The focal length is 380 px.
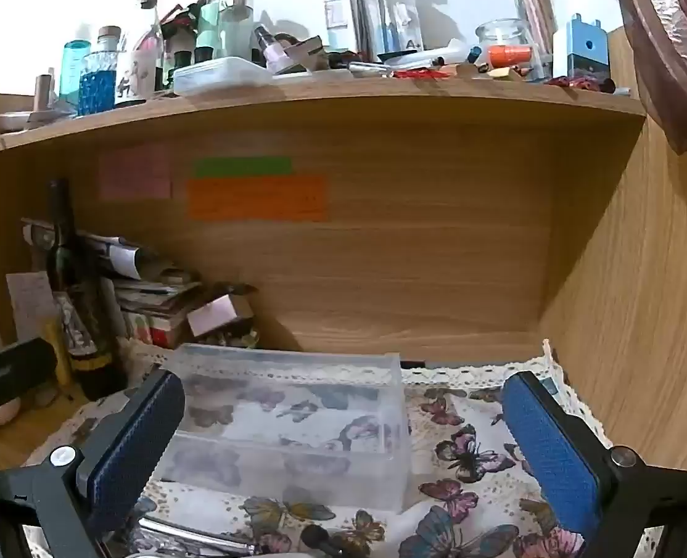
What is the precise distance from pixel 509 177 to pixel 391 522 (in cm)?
43.5

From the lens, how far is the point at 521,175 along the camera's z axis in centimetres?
46.4

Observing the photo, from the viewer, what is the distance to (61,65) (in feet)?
1.181

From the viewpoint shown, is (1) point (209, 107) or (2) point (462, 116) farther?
(2) point (462, 116)

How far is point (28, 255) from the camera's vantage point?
1.459ft

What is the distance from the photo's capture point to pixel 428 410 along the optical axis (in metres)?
0.422

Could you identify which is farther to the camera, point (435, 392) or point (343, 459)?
point (435, 392)

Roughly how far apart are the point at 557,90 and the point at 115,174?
1.995 ft

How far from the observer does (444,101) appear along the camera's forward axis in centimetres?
28.2

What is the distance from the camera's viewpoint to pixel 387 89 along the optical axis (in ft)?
0.850

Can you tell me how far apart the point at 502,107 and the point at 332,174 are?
25.4 cm

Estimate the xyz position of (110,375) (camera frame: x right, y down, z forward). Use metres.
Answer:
(-0.308, 0.129, 0.425)

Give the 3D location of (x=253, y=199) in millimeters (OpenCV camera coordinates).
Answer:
(-127, -111, 516)

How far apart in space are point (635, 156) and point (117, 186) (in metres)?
0.691

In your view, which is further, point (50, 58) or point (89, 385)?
point (50, 58)

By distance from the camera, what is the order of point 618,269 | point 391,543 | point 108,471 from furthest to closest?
1. point 618,269
2. point 391,543
3. point 108,471

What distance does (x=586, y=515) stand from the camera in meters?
0.055

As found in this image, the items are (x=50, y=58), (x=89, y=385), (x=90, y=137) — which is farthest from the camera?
(x=50, y=58)

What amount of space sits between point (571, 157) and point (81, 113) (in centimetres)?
58.0

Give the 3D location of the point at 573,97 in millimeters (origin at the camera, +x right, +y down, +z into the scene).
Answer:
(187, -146, 240)

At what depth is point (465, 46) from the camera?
0.278m

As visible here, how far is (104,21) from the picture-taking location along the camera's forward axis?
456 millimetres

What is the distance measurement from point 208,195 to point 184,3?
1.073ft
